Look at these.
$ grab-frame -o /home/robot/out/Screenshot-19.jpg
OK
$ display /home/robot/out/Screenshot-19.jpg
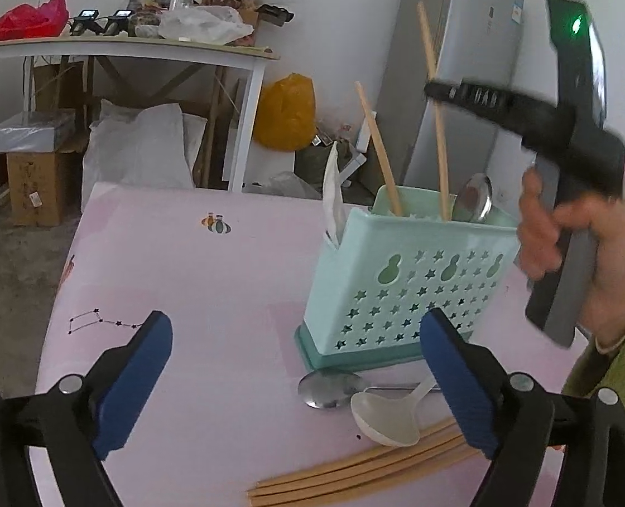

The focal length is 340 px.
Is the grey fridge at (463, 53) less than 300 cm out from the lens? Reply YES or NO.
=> YES.
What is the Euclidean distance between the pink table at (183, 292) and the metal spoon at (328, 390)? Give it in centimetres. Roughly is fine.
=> Just about 16 cm.
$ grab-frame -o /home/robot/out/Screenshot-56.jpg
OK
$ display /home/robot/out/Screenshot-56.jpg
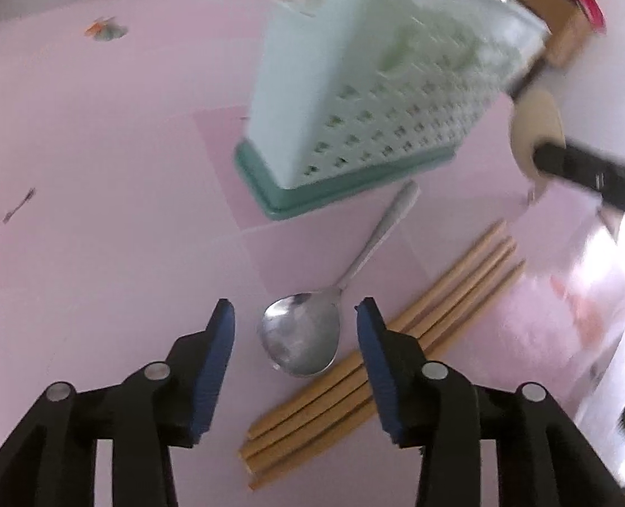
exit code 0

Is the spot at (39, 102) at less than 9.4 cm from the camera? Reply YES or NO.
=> NO.
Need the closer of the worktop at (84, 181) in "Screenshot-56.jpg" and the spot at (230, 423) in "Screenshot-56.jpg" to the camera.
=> The spot at (230, 423) in "Screenshot-56.jpg" is closer to the camera.
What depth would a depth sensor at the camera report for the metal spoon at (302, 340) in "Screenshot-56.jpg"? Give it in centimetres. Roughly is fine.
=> Somewhere near 16 cm.
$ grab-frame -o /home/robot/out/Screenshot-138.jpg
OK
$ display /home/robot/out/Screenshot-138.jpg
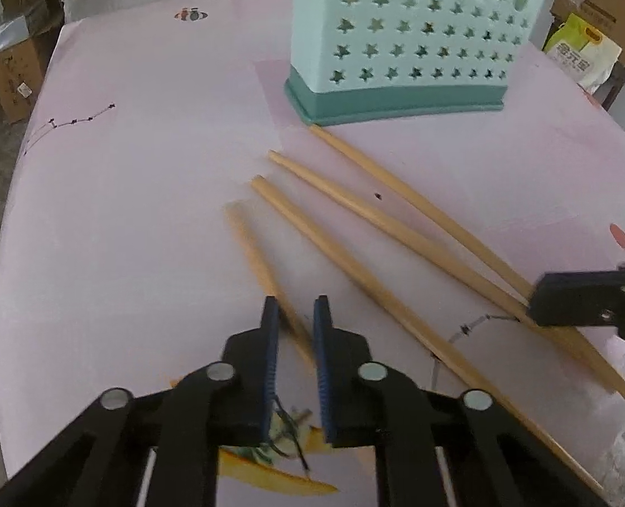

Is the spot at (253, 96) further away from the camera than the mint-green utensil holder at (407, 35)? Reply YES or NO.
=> YES.
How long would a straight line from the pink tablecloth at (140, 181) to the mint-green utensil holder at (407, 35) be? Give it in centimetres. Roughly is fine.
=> About 17 cm.
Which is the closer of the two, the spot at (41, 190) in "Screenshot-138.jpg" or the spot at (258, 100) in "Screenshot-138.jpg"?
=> Pretty sure it's the spot at (41, 190) in "Screenshot-138.jpg".
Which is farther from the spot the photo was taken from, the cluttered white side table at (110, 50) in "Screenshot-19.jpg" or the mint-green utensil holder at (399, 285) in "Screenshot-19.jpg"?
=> The cluttered white side table.
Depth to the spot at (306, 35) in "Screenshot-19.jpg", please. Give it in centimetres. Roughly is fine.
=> The camera is 182 cm from the spot at (306, 35) in "Screenshot-19.jpg".
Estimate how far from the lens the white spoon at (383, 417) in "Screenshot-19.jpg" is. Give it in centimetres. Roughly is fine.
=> Looks like 22 cm.
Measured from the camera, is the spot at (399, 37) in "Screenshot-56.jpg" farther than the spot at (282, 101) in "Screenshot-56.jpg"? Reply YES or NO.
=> NO.
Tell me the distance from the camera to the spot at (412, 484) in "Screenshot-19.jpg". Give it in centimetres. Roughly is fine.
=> About 19 cm.
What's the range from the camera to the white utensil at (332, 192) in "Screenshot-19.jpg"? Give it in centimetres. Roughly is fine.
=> Somewhere near 22 cm.
